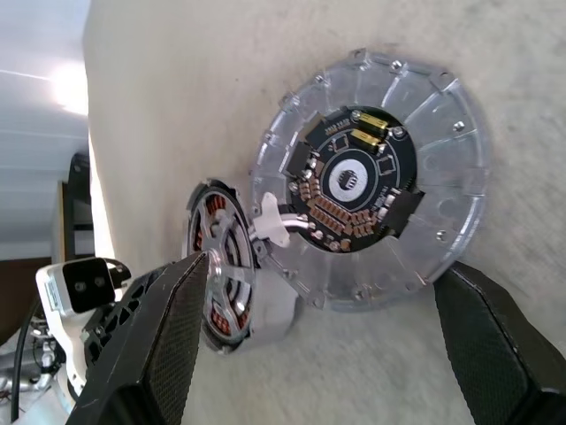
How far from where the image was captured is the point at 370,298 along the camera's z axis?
0.107 meters

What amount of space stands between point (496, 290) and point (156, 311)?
2.96 inches

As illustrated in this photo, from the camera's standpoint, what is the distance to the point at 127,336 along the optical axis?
0.068 metres

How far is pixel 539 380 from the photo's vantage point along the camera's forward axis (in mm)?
60

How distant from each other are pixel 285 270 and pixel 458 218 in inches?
2.43

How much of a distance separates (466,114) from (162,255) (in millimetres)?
292

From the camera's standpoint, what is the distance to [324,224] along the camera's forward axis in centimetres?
12.0

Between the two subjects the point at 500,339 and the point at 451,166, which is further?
the point at 451,166

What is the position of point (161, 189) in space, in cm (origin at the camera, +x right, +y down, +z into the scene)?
(-10.9, -2.1, 32.8)

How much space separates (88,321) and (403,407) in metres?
0.243

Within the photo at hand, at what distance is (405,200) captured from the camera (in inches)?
4.01

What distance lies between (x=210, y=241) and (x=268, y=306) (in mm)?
47

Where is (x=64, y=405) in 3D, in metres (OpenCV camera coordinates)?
(-0.156, 0.142, 0.253)

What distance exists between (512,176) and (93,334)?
27.1cm

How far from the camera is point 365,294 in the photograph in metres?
0.108

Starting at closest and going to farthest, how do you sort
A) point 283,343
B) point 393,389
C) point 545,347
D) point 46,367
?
point 545,347 < point 393,389 < point 283,343 < point 46,367

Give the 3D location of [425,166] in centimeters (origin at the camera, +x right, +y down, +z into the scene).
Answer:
(4.2, -1.2, 9.8)

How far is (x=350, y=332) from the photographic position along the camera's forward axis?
5.34 inches

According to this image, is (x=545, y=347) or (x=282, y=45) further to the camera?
(x=282, y=45)

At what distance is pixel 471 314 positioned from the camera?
7.9 centimetres

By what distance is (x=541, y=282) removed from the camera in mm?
88

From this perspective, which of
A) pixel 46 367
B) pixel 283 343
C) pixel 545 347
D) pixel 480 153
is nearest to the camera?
pixel 545 347

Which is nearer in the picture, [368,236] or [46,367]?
[368,236]
